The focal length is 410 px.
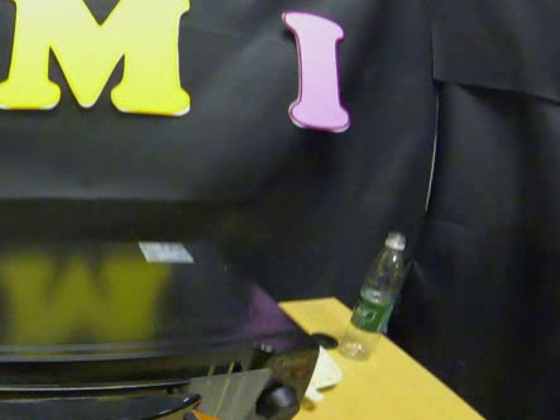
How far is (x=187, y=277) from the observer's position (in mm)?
300

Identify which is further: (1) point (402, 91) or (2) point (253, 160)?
(1) point (402, 91)

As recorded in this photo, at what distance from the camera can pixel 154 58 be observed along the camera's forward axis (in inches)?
24.00

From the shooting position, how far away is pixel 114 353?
0.181 meters

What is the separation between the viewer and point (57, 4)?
19.83 inches

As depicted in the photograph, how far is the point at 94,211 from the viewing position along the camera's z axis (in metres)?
0.566

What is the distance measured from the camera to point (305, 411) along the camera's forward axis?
15.69 inches

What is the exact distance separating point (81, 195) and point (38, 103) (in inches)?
6.98

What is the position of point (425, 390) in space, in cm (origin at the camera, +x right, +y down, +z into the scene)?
(22.8, 25.4, 48.6)

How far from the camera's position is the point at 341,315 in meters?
0.668

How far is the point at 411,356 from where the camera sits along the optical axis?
3.028 feet

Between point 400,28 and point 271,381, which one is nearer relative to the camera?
point 271,381

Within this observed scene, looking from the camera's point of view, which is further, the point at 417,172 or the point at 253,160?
the point at 417,172

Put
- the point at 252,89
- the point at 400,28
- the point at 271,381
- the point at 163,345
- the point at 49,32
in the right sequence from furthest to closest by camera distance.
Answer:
the point at 400,28 > the point at 252,89 > the point at 49,32 > the point at 271,381 > the point at 163,345

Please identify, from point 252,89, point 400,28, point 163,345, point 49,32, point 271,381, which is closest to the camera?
point 163,345

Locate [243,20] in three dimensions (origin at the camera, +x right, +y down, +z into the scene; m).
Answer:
(-0.030, -0.393, 0.682)

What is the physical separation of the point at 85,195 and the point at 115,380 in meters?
0.450

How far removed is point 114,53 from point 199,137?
0.686 ft

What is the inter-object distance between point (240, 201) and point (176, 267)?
408mm

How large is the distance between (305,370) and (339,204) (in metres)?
0.626

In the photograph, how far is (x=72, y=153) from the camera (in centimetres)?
53.9

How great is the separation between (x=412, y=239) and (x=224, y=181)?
55.9cm

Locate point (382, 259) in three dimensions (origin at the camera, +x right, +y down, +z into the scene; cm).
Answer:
(14.3, 6.9, 53.6)
